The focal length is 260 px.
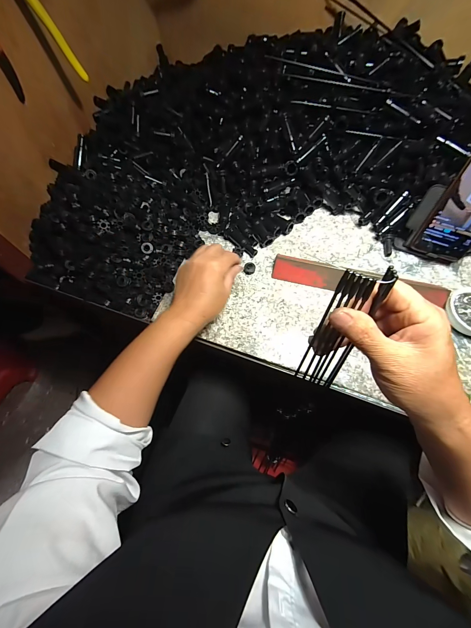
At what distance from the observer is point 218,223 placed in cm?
47.8

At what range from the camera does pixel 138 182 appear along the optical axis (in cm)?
45.4

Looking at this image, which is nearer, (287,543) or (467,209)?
(287,543)

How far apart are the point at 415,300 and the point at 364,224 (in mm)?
348

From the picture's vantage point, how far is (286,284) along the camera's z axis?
0.43 meters

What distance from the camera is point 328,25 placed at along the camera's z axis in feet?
1.60

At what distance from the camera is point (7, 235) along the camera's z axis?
0.41 metres

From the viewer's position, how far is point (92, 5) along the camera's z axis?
42.8 centimetres

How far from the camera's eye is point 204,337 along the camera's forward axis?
387 millimetres

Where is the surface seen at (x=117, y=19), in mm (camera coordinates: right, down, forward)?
(-218, -543, 483)

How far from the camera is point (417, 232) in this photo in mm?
421

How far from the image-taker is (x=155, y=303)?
1.392 feet

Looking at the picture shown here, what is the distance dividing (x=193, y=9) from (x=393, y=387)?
2.608 ft

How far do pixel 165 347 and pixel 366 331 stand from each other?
21.8cm

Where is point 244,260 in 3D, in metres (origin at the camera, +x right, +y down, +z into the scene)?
(0.015, -0.091, 0.448)

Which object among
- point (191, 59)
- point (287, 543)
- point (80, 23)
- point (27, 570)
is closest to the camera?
point (27, 570)

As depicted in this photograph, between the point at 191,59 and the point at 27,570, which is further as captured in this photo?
the point at 191,59

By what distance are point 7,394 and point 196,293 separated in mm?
1317

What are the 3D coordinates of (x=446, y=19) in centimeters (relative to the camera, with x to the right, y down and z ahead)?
(35.4, -49.4, 43.9)

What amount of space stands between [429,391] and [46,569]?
287mm

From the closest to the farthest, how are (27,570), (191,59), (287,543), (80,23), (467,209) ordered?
(27,570), (287,543), (467,209), (80,23), (191,59)

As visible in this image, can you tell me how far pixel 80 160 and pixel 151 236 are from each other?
0.21 meters

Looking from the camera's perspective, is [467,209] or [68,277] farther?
[68,277]
